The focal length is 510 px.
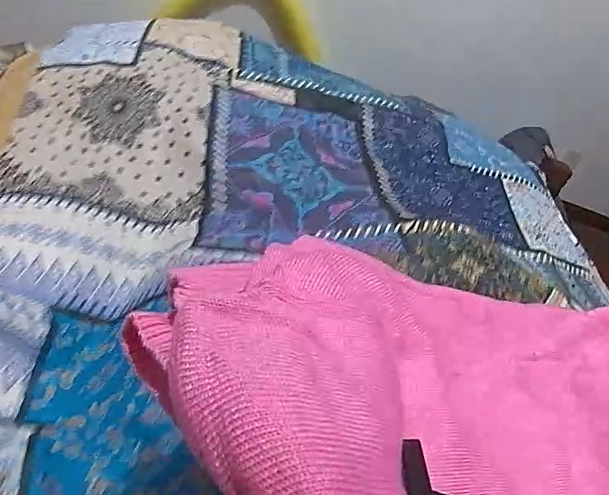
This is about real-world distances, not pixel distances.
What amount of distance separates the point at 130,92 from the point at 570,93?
153.7 centimetres

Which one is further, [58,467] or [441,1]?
[441,1]

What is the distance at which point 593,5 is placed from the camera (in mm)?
1299

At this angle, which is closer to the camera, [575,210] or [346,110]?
[346,110]

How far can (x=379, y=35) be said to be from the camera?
54.56 inches

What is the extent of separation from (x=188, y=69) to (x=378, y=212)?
11.62 inches

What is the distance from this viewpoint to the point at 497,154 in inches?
29.15

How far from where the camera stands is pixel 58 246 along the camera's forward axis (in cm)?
40.9

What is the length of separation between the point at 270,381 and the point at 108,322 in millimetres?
365

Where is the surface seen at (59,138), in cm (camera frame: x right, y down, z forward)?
(-25.4, -12.1, 48.0)

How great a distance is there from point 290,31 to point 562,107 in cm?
96.4

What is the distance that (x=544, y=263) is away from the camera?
593 mm

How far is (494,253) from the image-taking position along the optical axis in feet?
1.569

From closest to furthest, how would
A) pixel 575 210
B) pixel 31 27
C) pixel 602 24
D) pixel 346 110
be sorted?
pixel 346 110, pixel 31 27, pixel 602 24, pixel 575 210

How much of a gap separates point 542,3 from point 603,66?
35.7 centimetres

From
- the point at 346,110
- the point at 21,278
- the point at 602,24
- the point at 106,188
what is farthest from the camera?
the point at 602,24

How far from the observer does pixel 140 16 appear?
1.260 m

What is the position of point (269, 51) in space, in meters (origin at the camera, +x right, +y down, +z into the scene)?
(-0.056, -0.295, 0.723)

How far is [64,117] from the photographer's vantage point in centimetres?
50.1

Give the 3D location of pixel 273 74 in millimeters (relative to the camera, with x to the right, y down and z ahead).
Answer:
(-45, -238, 673)

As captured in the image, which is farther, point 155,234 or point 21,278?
point 155,234

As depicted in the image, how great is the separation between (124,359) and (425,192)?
419 mm

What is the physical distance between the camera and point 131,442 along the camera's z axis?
0.277 metres
